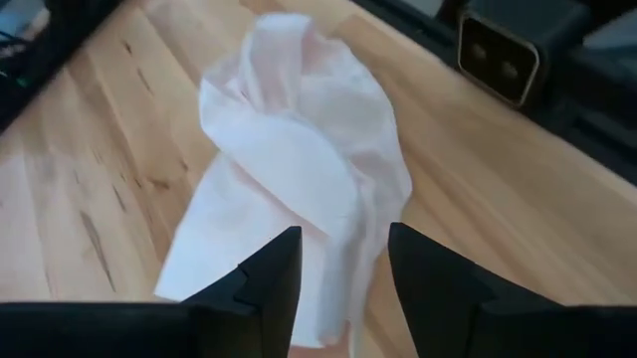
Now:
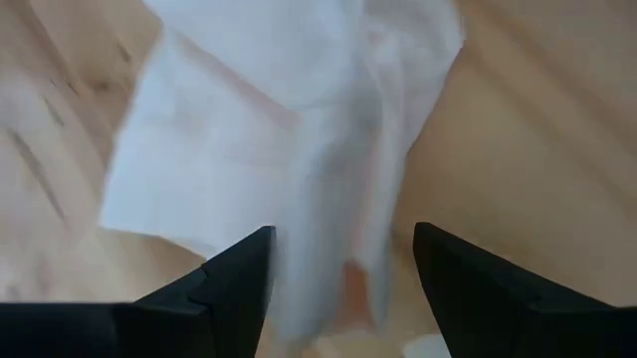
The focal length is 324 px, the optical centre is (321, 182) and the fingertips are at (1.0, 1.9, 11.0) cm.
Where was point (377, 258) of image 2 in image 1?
[356, 320]
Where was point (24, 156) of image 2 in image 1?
[91, 236]
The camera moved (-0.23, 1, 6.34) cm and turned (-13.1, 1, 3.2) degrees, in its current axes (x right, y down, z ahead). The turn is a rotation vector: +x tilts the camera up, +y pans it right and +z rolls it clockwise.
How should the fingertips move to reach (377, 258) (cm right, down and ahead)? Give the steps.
In image 1: (356, 320)
Lens distortion: small
Corrected for the turn = (356, 320) rotated by (13.1, -1, -3.2) degrees = (353, 237)
Parallax in x = 353 - 377 = -24 px
Pixels from centre = 353 - 321 = 32 px
Depth = (focal length * move right - pixels from centre * move ahead) / parallax = (324 * (-0.23) - 32 * 6.34) / (-24) = (-74.52 - 202.88) / (-24) = -277.4 / (-24) = 11.6 cm
Right of the camera = (x - centre x) * depth / focal length = (377 - 321) * 11.6 / 324 = 2.0 cm
Down from the camera = (y - centre y) * depth / focal length = (258 - 182) * 11.6 / 324 = 2.7 cm
Offset = (right, down, depth) - fingertips = (2.0, 2.7, 11.6) - (1.0, 1.9, 11.0) = (1.0, 0.8, 0.6) cm
Between the fingers? yes
